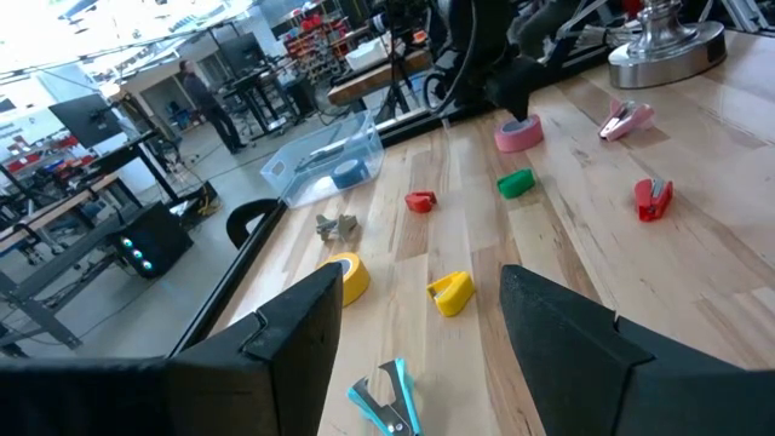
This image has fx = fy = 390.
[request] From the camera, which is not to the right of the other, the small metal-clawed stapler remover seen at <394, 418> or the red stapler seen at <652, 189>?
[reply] the small metal-clawed stapler remover
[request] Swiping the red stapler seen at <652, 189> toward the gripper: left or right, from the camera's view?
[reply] left
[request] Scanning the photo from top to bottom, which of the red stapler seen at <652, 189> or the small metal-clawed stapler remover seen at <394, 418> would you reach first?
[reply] the red stapler
